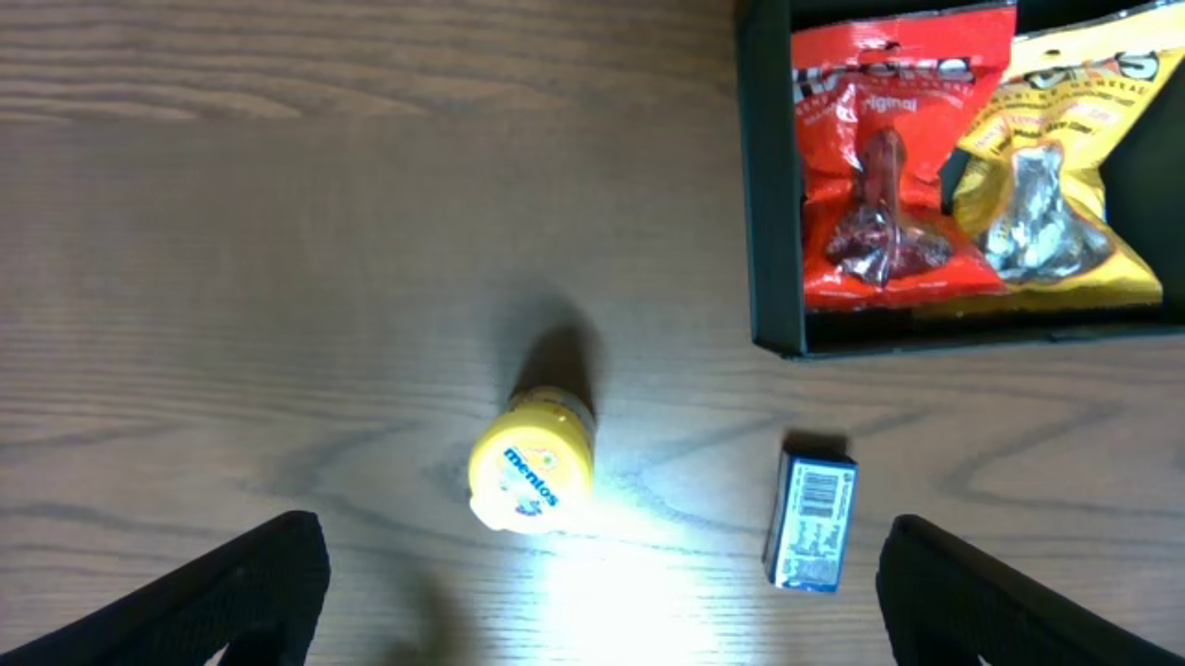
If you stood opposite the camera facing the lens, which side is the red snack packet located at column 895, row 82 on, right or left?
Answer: Left.
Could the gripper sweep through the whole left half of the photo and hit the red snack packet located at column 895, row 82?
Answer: No.
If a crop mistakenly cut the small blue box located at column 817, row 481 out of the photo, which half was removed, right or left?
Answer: Right.
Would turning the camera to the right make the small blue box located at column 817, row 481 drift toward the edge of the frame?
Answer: No.
